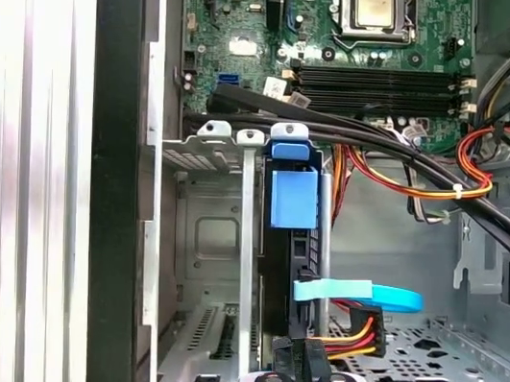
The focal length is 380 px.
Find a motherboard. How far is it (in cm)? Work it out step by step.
Location: (370, 45)
Edge pixels: (184, 60), (472, 60)
Span in pixels = 472 - 184 = 288 px
True span ≈ 24.2 cm
Distance = focal length * true span / span in pixels = 380 * 24.2 / 288 = 31.9 cm
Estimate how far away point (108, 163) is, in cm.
15.3
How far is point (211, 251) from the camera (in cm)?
32.3
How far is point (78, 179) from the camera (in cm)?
32.1
